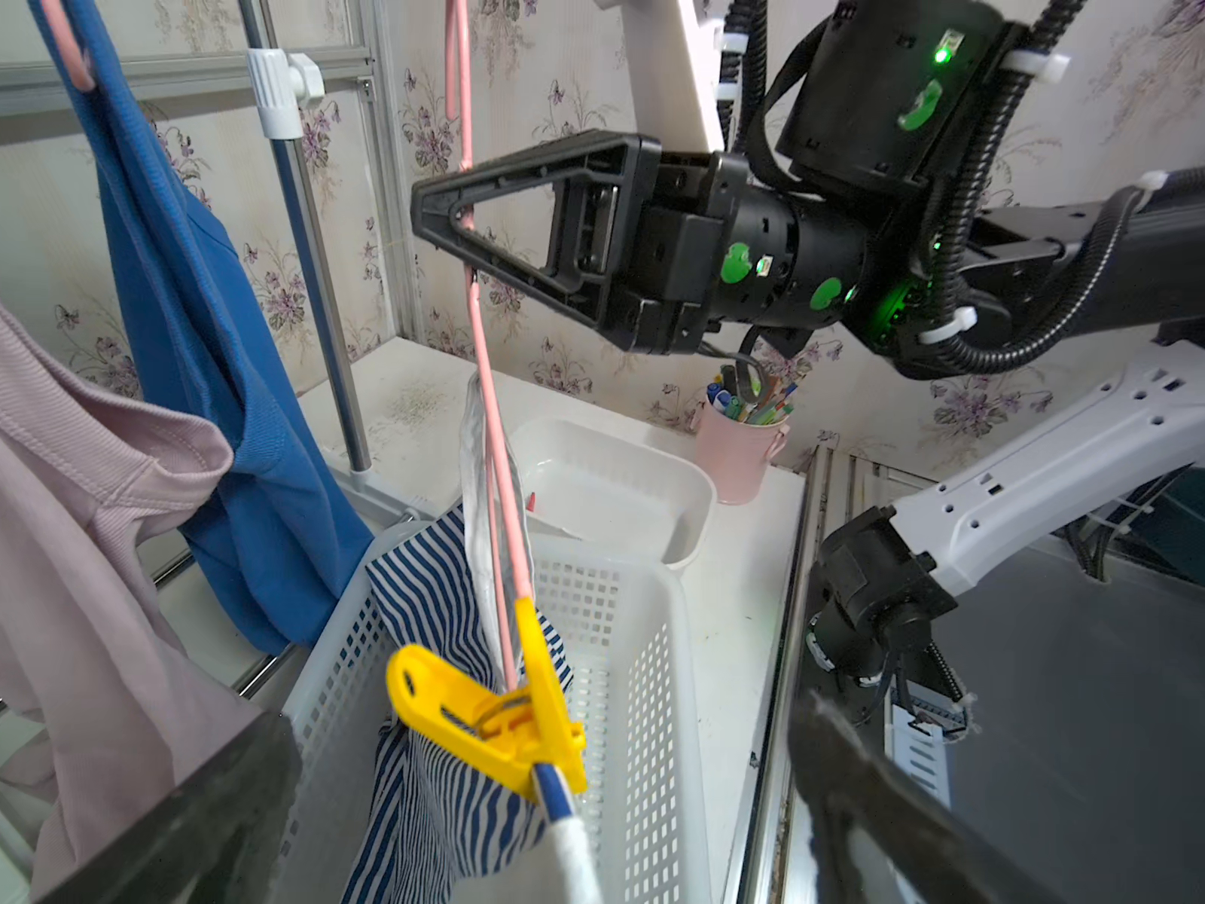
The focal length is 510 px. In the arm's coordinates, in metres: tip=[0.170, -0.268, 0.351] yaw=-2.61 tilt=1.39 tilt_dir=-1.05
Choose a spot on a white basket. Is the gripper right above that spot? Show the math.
White basket: at (613, 604)
Going straight down, the gripper lands: below the picture
Error right in the picture ~ 0.065 m
Error up in the picture ~ 0.224 m
Picture right, in the arm's axes = (cos(yaw), sin(yaw)) = (cos(-2.61), sin(-2.61)) = (-0.862, -0.507)
Picture up, in the arm's axes = (-sin(yaw), cos(yaw)) = (0.507, -0.862)
Move = error right * picture right + error up * picture up = 0.065 * (-0.862, -0.507) + 0.224 * (0.507, -0.862) = (0.058, -0.226) m
New position = tip + move = (0.170, -0.268) + (0.058, -0.226) = (0.228, -0.494) m
Length of the move = sqrt(0.058**2 + (-0.226)**2) = 0.233 m
Lined up (within 0.02 m)? 0.233 >= 0.02, so no
